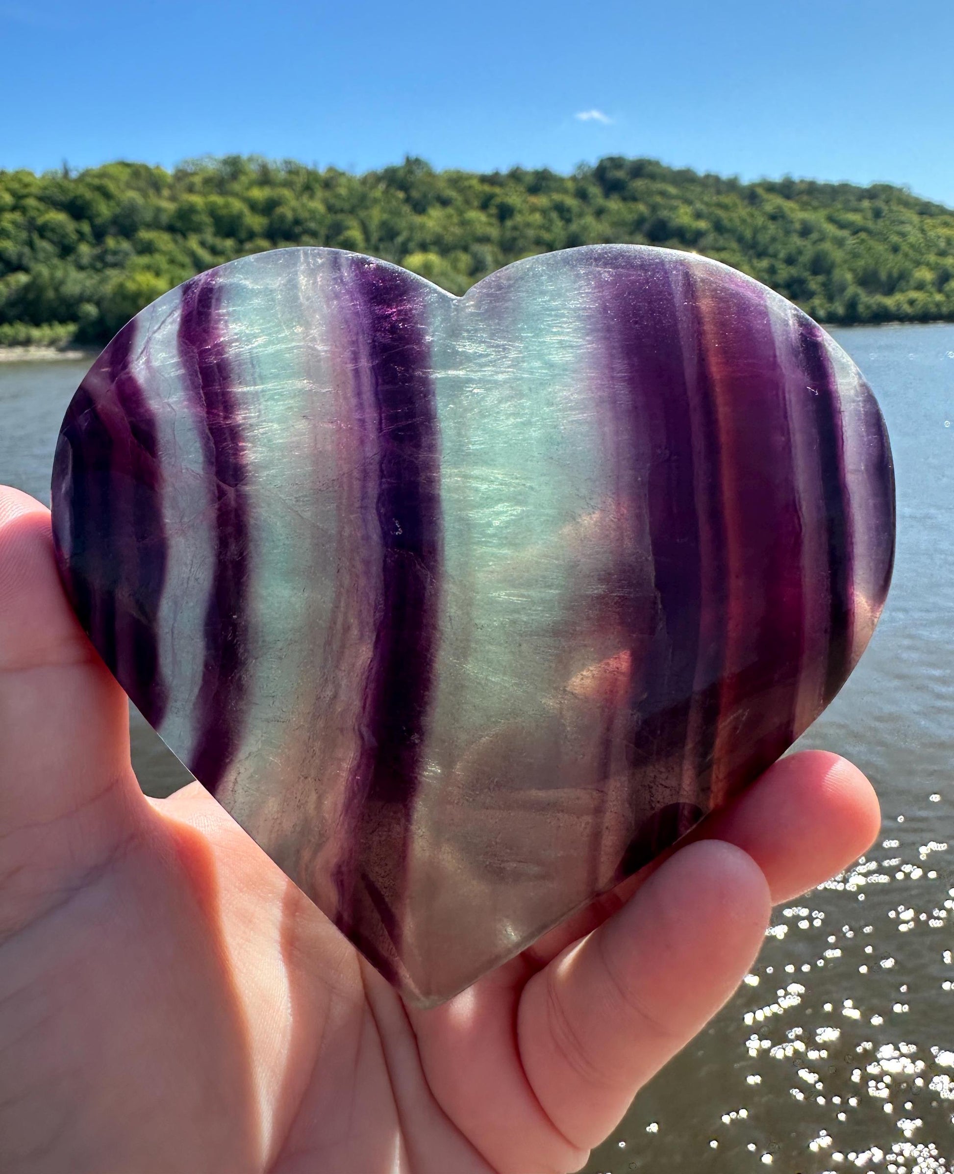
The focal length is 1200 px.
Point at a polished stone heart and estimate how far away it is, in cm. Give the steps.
Pixel: (475, 568)
Edges: (64, 580), (892, 550)
Span in the image = sqrt((892 - 64)^2 + (580 - 550)^2) = 829 px
True span: about 8.6 cm
Depth = focal length * true span / span in the image = 1200 * 8.6 / 829 = 12.4 cm
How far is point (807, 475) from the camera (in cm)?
12.6
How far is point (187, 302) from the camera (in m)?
0.127
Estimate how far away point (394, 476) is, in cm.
12.3
